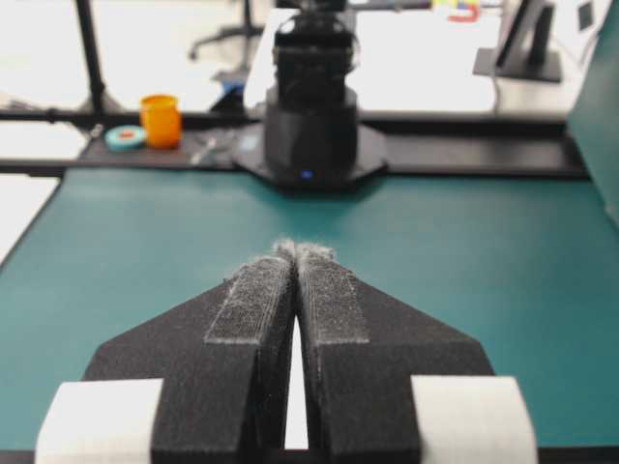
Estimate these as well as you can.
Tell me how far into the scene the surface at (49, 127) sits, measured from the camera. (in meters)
0.907

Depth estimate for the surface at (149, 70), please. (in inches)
44.1

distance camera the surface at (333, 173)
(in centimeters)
75.4

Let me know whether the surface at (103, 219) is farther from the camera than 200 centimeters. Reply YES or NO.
NO

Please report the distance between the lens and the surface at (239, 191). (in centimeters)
76.9

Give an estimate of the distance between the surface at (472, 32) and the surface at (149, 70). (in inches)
27.4

